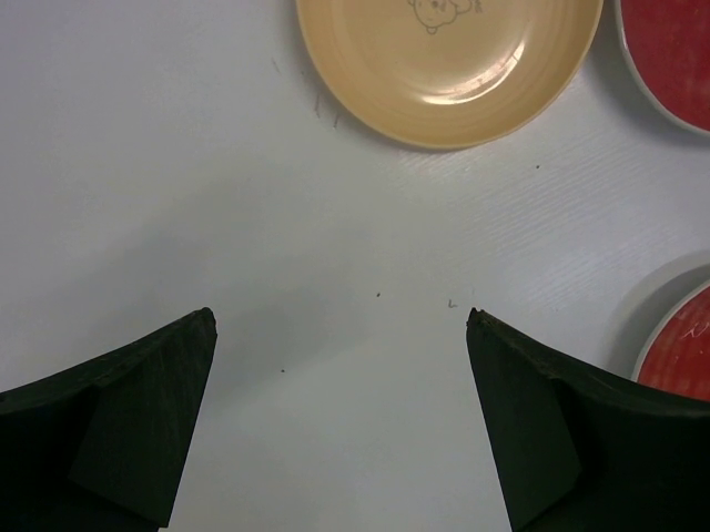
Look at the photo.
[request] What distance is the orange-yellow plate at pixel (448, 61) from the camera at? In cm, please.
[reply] 30.4 cm
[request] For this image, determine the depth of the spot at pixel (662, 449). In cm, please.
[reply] 5.4 cm
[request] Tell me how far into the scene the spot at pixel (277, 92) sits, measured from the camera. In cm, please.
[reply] 30.7 cm
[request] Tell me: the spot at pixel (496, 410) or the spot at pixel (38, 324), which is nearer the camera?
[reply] The spot at pixel (496, 410)
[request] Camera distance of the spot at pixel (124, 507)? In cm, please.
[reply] 9.3 cm
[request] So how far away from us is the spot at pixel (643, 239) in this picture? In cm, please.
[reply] 33.7 cm
